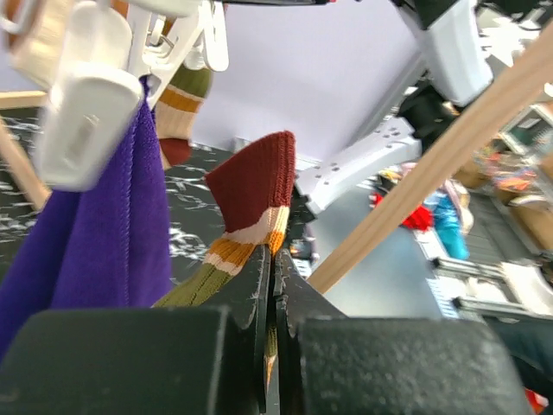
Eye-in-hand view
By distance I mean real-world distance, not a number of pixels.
how far apart the spot at pixel (260, 233) and the spot at pixel (460, 239) Around 109.4 centimetres, point to point.
Depth check: is the striped sock at (255, 185) in front of the spot at pixel (277, 48) from the camera's point of view? True or false? True.
How far is the spot at pixel (398, 42) located from the spot at pixel (473, 311)? Roughly 63.0 centimetres.
